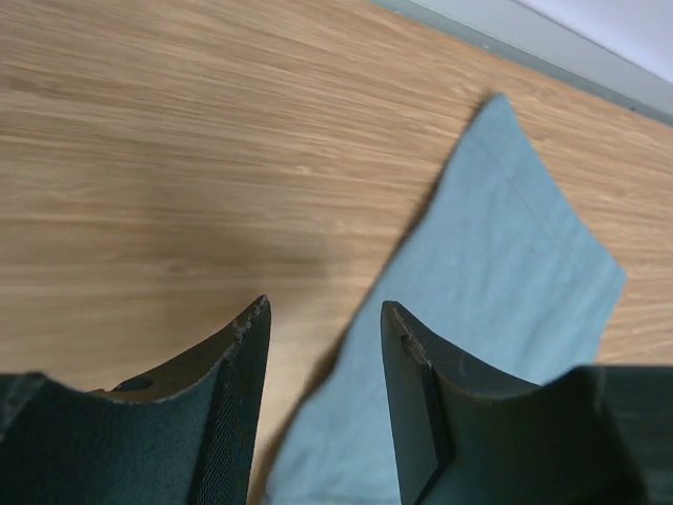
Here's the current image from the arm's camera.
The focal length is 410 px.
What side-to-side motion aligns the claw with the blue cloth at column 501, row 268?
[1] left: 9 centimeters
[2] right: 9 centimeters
2
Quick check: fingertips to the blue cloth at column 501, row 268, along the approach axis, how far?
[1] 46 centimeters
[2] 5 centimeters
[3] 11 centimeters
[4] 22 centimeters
2
